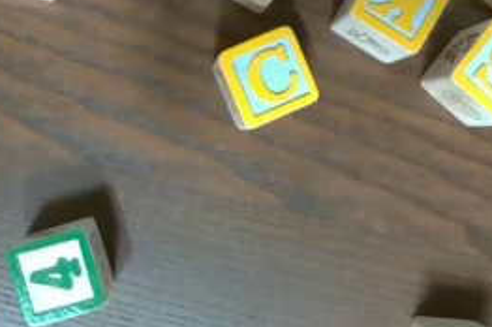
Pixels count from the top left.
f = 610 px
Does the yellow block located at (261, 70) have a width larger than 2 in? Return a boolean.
false

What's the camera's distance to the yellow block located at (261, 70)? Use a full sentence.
The yellow block located at (261, 70) is at a depth of 22.3 cm.

